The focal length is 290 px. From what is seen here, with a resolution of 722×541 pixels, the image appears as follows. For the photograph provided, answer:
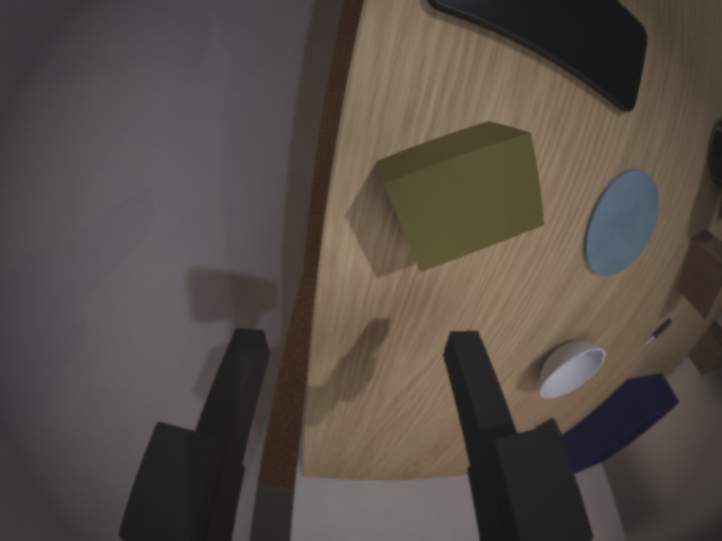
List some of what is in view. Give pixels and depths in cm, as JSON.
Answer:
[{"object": "block", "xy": [464, 192], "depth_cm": 10.7}, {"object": "phone", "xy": [567, 41], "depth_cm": 8.8}, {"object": "coaster", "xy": [621, 221], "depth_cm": 15.3}, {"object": "bowl", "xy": [570, 371], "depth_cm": 24.7}, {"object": "bin", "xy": [618, 420], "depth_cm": 30.2}]

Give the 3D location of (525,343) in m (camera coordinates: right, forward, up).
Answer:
(0.152, 0.228, -0.067)

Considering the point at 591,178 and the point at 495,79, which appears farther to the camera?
the point at 591,178

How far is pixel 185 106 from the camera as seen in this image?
4.61 inches

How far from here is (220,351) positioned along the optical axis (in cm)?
24.4

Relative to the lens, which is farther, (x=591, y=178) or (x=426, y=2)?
(x=591, y=178)

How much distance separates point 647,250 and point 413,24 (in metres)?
0.274

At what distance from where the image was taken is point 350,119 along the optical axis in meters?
0.128

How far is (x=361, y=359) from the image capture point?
0.757 ft

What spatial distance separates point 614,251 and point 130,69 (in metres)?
0.322

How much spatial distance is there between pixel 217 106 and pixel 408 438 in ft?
1.368

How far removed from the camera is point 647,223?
5.96 inches

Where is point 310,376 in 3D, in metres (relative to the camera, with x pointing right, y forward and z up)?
(-0.046, 0.245, -0.097)

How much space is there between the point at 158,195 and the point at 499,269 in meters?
0.213

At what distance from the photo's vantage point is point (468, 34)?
0.101 metres

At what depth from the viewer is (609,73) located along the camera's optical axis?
0.093 meters

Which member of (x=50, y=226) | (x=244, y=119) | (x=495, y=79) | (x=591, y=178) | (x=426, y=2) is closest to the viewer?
(x=50, y=226)

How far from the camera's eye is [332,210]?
15.7 cm
